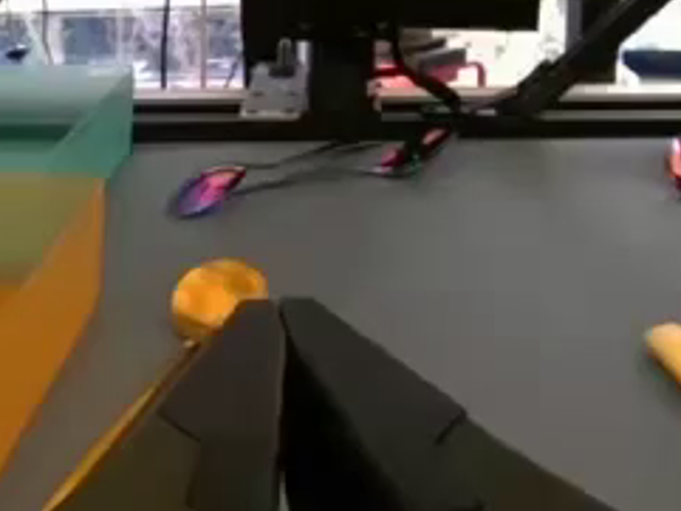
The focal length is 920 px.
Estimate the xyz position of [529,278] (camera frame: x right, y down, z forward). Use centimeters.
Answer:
(10.1, 1.1, 53.1)

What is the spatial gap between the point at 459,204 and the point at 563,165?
0.113 metres

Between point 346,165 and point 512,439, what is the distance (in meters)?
0.333

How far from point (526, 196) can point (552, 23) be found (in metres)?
0.567

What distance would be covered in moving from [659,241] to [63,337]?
354 mm

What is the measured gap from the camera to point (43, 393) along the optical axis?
0.409 meters

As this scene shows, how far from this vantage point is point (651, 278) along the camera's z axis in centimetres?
53.5

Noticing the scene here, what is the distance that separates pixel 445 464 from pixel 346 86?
0.679 meters

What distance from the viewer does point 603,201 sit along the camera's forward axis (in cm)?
63.6

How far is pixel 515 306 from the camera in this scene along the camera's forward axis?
0.504m

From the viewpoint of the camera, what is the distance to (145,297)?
49.8cm

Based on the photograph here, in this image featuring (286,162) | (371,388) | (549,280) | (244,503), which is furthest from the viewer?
(286,162)

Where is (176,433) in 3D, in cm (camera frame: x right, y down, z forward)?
(-1.3, 1.4, 7.0)

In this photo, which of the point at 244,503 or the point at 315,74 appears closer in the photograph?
the point at 244,503

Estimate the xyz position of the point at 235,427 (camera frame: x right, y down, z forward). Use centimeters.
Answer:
(-0.8, 1.3, 7.2)

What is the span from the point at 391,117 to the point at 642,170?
0.188 m

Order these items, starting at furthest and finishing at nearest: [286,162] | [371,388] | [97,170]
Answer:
[286,162] > [97,170] > [371,388]

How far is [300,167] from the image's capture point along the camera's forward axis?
0.686 meters

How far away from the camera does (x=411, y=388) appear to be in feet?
0.273

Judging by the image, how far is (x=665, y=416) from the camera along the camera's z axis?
420 mm

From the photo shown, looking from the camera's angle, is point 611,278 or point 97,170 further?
point 97,170

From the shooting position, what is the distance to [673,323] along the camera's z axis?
492 mm

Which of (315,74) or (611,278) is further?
(315,74)
